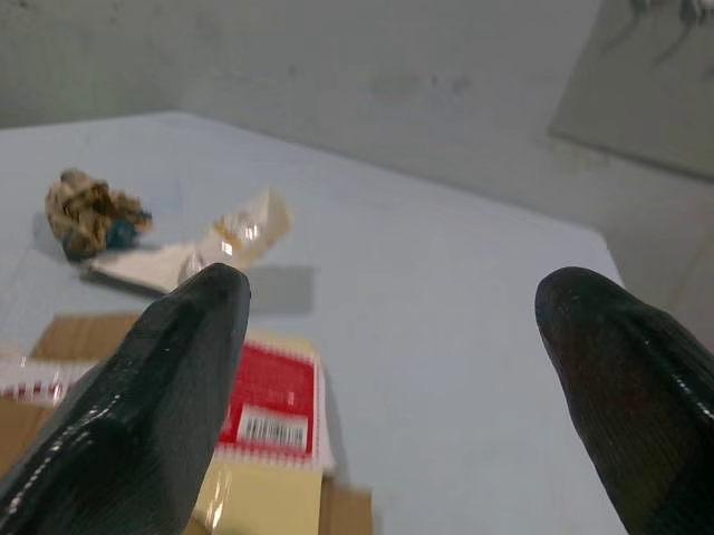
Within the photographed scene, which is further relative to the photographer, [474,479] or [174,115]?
[174,115]

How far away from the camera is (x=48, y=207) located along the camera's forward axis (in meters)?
0.34

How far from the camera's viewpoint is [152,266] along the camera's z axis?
0.33 m

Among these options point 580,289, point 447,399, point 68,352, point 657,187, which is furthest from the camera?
point 657,187

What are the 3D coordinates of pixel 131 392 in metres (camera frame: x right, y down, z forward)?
(-0.029, 0.017, 0.058)

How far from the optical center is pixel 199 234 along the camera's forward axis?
413mm

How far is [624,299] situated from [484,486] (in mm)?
194

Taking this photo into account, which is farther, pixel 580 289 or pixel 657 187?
pixel 657 187

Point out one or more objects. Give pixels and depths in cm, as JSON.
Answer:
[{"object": "white wrapper", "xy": [241, 230], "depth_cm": 32.7}, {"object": "red label", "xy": [267, 406], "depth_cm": 22.5}]

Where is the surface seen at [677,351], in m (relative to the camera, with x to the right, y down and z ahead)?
(0.048, 0.013, 0.065)

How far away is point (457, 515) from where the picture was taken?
218 mm

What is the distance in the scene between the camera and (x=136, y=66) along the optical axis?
868 millimetres

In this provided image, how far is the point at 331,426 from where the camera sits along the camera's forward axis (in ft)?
0.82

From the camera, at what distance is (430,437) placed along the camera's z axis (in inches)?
10.18

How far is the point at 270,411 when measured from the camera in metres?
0.22

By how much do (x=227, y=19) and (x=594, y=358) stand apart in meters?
0.91

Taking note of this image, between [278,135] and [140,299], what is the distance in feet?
1.99

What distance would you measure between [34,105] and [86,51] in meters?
0.20
